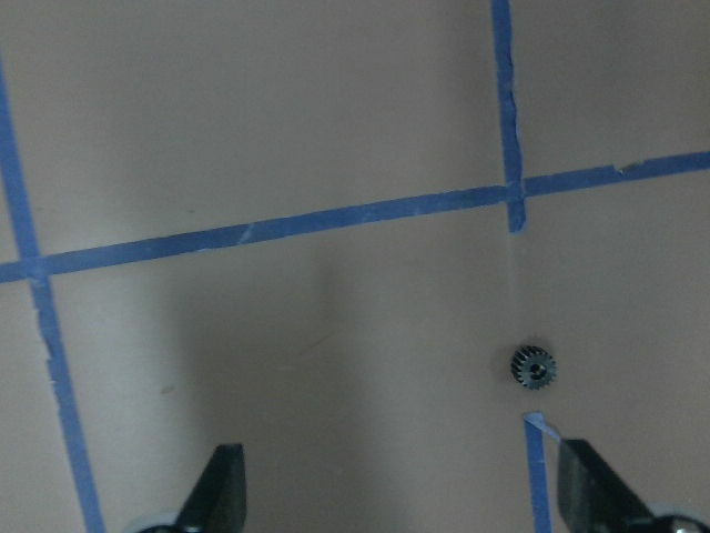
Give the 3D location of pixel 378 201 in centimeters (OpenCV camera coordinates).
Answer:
(1.1, -3.4, 26.3)

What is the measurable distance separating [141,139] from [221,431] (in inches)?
6.09

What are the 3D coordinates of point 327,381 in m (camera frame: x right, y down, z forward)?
(-0.016, 0.060, 0.275)

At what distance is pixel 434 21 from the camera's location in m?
0.253

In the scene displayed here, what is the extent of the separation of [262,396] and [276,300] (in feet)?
0.173

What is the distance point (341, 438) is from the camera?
28.0 centimetres

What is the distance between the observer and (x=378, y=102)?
0.257 metres

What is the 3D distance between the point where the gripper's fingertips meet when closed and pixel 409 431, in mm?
128

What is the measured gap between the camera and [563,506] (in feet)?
0.467

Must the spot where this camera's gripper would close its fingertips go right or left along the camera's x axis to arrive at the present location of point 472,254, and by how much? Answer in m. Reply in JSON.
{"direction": "right", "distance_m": 0.048}

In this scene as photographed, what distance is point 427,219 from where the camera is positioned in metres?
0.267

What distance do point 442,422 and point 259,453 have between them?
0.101 meters

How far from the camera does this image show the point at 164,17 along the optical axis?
243 millimetres

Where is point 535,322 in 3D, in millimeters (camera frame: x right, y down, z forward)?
(97, 29, 280)

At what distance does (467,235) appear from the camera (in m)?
0.270

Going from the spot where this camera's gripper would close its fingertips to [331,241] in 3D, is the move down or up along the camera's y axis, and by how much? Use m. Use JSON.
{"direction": "up", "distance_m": 0.071}

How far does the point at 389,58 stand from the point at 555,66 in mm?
85

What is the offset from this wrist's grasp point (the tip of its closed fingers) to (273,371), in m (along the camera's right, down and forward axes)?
(-0.057, -0.003, 0.111)

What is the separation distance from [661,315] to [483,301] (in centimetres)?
10.3

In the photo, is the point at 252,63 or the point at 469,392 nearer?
the point at 252,63

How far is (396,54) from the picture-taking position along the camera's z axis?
254 millimetres

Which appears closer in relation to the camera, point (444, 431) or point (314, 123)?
point (314, 123)

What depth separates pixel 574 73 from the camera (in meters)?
0.263

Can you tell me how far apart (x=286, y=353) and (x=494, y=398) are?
11.7cm
